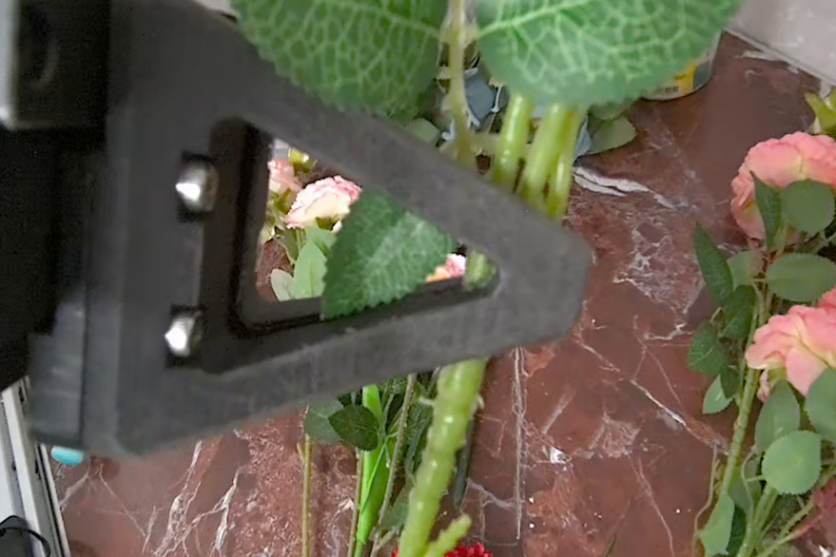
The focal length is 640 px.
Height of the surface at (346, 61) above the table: 15 in
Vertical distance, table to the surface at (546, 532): 0 in
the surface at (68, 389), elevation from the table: 15 in
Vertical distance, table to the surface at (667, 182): 0 in
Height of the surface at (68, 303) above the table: 15 in
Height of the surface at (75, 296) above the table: 15 in
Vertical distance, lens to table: 17 in
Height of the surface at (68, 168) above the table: 15 in
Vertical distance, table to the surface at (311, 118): 15 in
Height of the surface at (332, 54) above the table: 15 in
